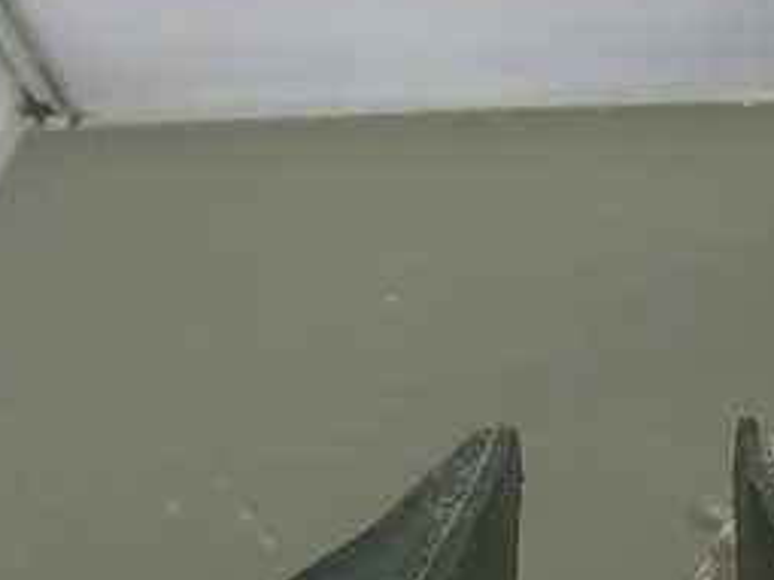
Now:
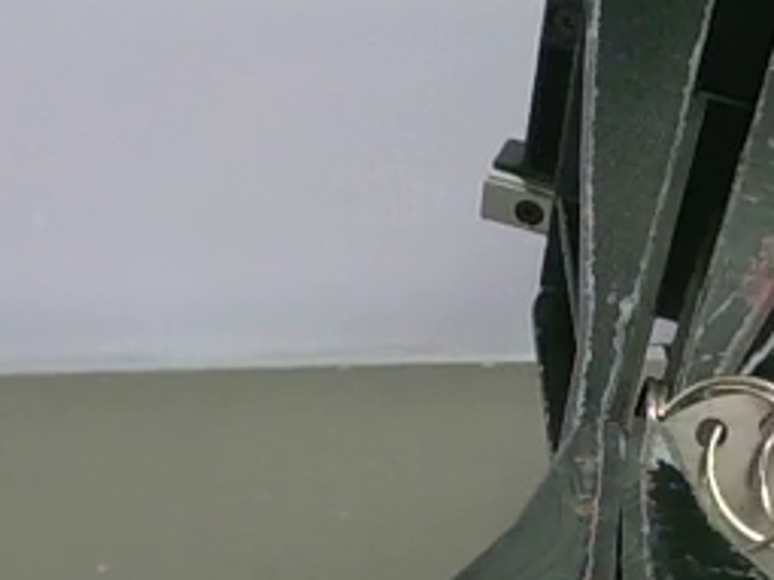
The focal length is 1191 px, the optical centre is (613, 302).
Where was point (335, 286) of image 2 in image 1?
[592, 25]
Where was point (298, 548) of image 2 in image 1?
[570, 282]
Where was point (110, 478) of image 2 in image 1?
[394, 214]
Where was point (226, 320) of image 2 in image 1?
[487, 60]
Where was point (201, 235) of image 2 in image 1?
out of view
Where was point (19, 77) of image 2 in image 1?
out of view
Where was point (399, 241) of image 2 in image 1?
out of view
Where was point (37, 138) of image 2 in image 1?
out of view
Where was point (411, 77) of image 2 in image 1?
out of view
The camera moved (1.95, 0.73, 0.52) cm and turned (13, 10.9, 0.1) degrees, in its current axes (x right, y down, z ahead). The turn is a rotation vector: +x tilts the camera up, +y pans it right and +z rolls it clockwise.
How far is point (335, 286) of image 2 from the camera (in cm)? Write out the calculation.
Same point in image 1: (592, 25)
Lens distortion: small
With the camera's turn undone = (592, 25) rotated by (-13, -10.9, -0.1) degrees = (364, 298)
Parallax in x = 364 - 335 = 29 px
Pixels from centre = 364 - 613 = -249 px
Depth = (focal length × move right - pixels from centre × move ahead) / parallax = (1191 × 1.95 - (-249) × 0.52) / 29 = (2322.45 - (-129.48)) / 29 = 2451.93 / 29 = 84.5 cm
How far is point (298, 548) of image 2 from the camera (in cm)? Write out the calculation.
Same point in image 1: (570, 282)
Lens distortion: small
With the camera's turn undone = (570, 282) rotated by (-13, -10.9, -0.1) degrees = (334, 560)
Parallax in x = 334 - 298 = 36 px
Pixels from centre = 334 - 613 = -279 px
Depth = (focal length × move right - pixels from centre × move ahead) / parallax = (1191 × 1.95 - (-279) × 0.52) / 36 = (2322.45 - (-145.08)) / 36 = 2467.53 / 36 = 68.5 cm
